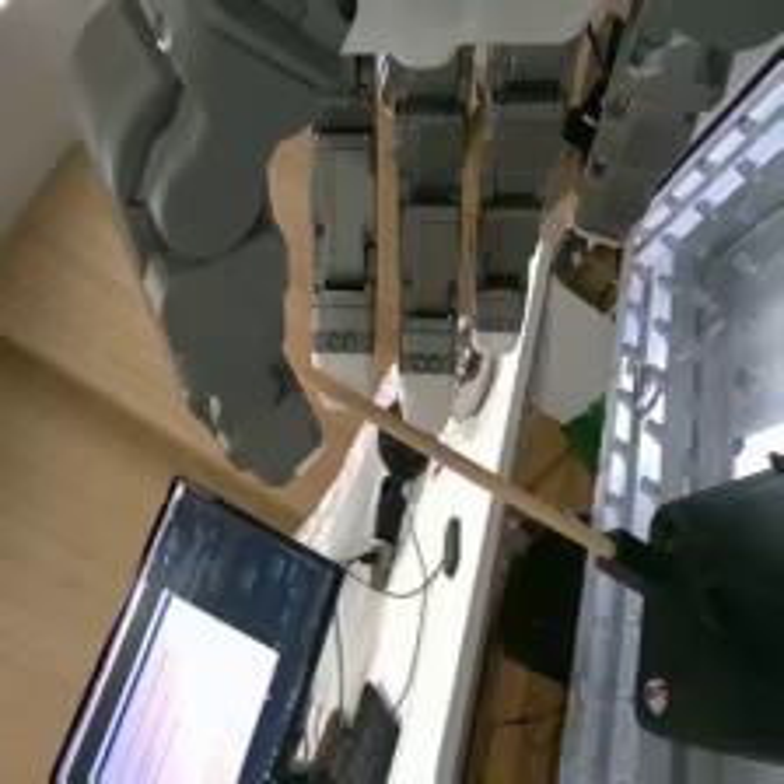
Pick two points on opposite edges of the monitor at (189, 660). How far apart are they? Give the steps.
True size: about 31.6 cm
Opposite edges: (116, 629), (303, 708)
Size in the image = sqrt((303 - 116)^2 + (708 - 629)^2) = 203 px
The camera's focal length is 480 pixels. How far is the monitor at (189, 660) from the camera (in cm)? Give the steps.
Distance from the camera = focal length * true size / size in the image = 480 * 31.6 / 203 = 74.7 cm
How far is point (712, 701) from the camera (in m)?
0.16
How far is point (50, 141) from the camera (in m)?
2.40
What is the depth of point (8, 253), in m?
2.38
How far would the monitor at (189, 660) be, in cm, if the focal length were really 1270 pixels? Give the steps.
Distance from the camera = focal length * true size / size in the image = 1270 * 31.6 / 203 = 197.7 cm
